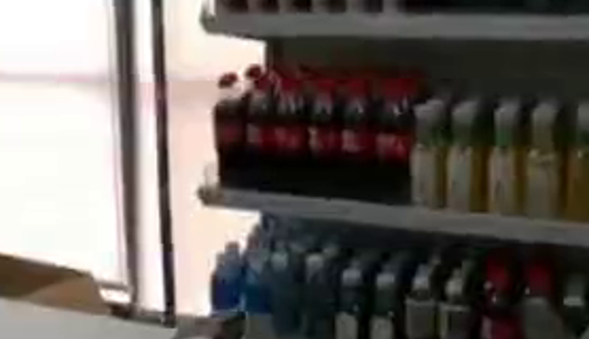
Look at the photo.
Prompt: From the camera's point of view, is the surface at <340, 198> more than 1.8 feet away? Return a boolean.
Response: true

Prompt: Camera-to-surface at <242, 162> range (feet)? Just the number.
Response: 4.9

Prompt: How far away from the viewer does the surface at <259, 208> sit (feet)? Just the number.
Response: 4.7

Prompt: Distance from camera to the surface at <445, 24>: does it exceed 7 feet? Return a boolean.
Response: false

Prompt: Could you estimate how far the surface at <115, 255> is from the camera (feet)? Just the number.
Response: 8.2

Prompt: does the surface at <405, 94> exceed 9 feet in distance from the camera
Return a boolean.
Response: false

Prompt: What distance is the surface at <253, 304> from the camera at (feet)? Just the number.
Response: 4.9

